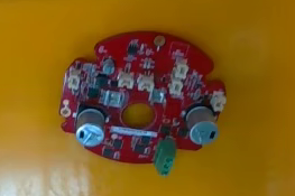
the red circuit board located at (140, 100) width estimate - 9 cm
